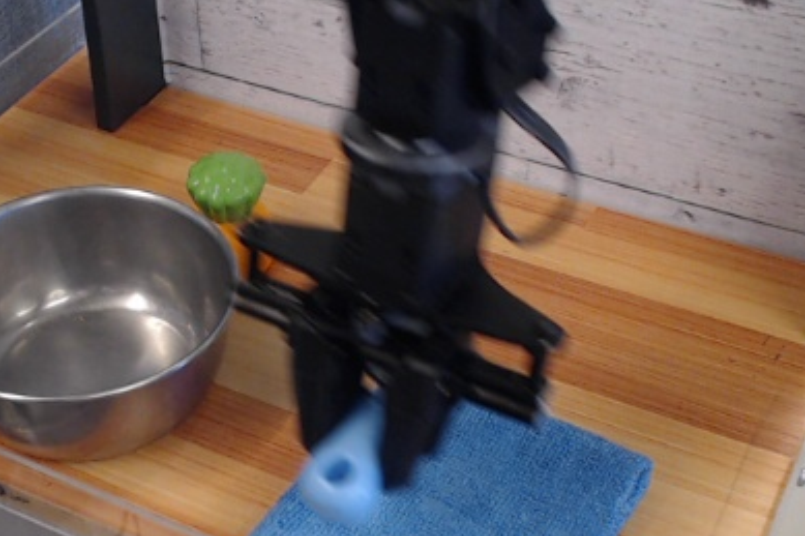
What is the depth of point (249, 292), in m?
0.39
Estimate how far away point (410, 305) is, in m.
0.35
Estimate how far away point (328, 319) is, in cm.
37.1
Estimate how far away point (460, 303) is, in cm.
35.3
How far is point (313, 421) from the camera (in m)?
0.39
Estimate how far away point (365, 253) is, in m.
0.35
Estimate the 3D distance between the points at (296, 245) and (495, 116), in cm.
7.7
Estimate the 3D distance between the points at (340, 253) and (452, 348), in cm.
4.2
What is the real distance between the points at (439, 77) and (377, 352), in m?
0.09
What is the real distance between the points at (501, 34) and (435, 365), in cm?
9.5
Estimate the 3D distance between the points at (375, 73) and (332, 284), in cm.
6.6
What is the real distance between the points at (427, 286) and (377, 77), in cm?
6.0
